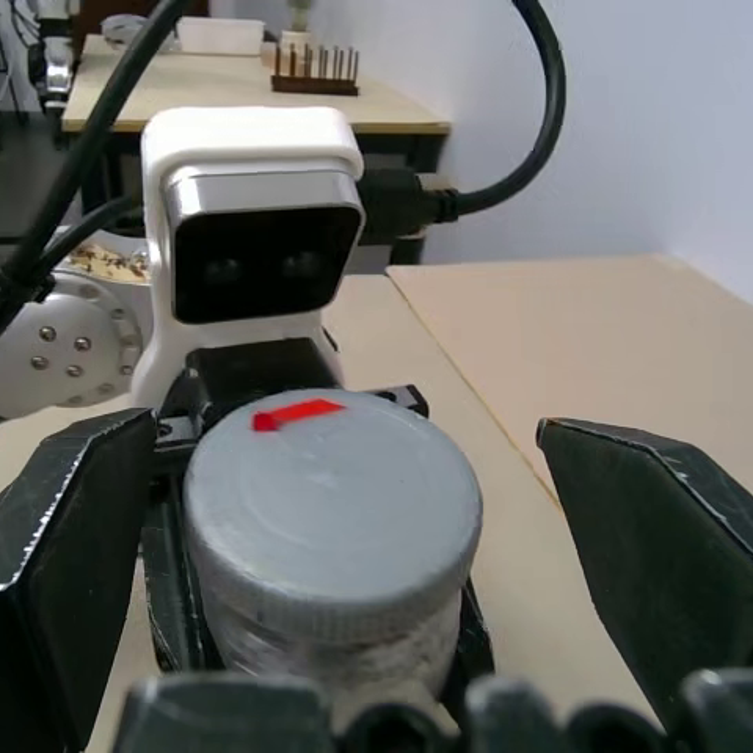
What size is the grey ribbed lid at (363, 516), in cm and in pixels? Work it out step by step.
Actual size ≈ 4.3 cm
Endpoints: (187, 516), (480, 516)
Apparent size = 480 − 187 = 293 px
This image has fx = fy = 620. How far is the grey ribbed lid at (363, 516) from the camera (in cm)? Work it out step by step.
Depth = focal length × actual size / apparent size = 620 × 4.3 / 293 = 9.1 cm
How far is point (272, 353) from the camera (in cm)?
16.0
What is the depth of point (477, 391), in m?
0.511
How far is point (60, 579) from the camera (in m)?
0.063
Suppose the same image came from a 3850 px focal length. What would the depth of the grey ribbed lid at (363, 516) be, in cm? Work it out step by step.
Depth = focal length × actual size / apparent size = 3850 × 4.3 / 293 = 56.5 cm
